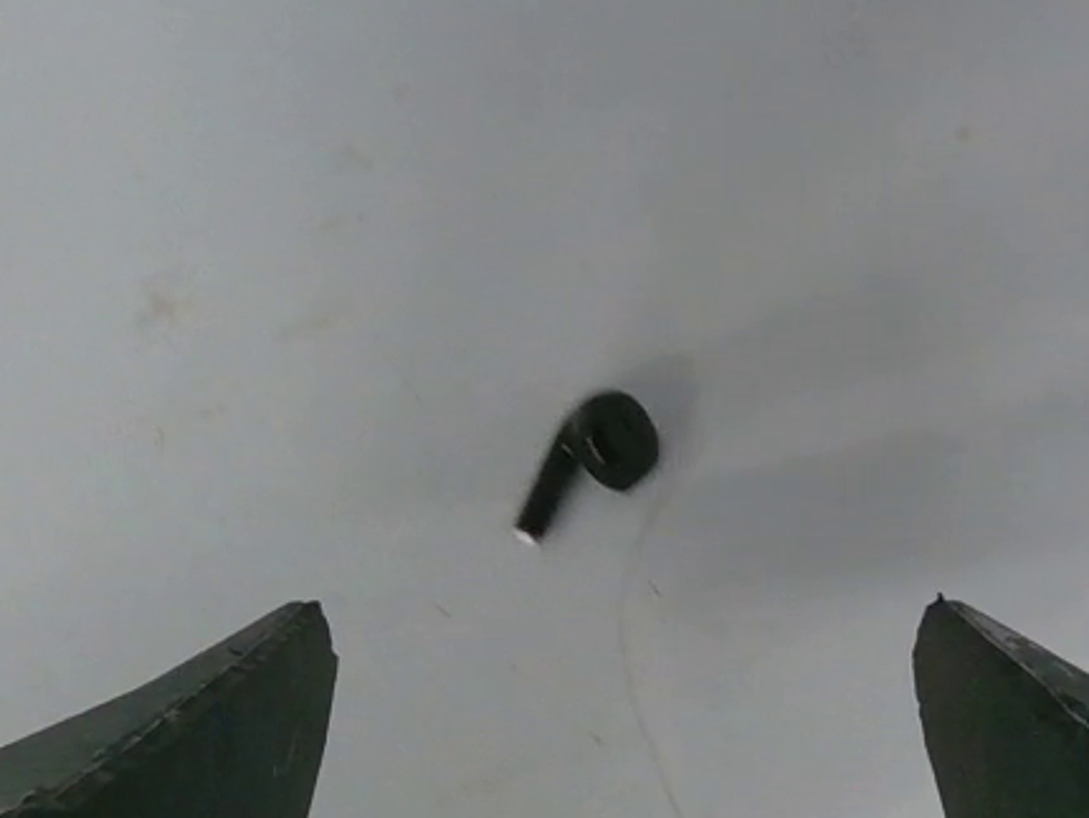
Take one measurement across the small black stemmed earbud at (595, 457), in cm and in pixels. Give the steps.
True span ≈ 3.3 cm
Edges: (519, 534), (644, 409)
Span in pixels = sqrt((644 - 519)^2 + (534 - 409)^2) = 177 px
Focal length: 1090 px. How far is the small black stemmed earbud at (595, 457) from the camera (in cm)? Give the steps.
Depth = focal length * true span / span in pixels = 1090 * 3.3 / 177 = 20.3 cm
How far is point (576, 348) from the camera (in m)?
0.207
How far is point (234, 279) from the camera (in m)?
0.212
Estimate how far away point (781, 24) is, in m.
0.213
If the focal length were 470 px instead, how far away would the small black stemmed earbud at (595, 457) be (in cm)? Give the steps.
Depth = focal length * true span / span in pixels = 470 * 3.3 / 177 = 8.8 cm
